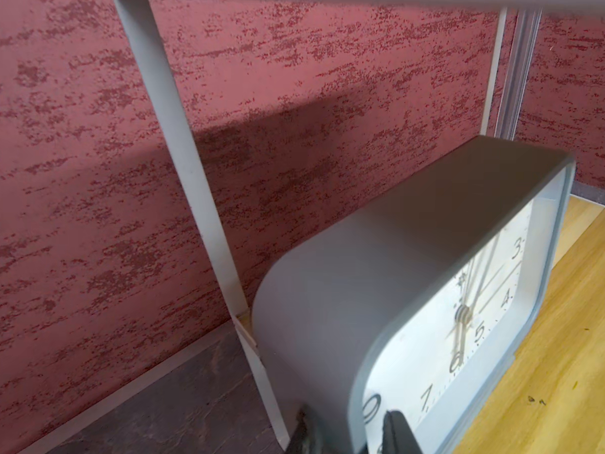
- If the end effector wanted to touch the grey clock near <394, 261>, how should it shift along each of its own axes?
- You'd move 0.5 in to the right, 1.6 in up and 0.8 in forward.
